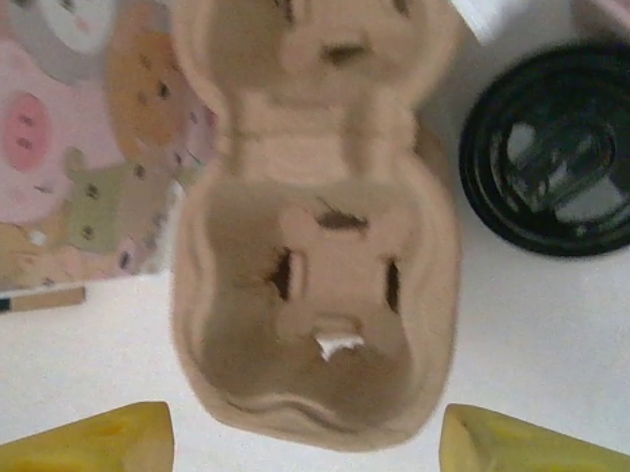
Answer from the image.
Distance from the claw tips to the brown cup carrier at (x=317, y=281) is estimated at 13 cm.
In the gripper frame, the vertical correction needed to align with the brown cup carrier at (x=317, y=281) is 4 cm down.
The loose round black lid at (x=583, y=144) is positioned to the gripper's right.
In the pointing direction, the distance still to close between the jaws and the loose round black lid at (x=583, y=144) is 16 cm.
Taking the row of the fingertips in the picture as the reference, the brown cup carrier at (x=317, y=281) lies above it.
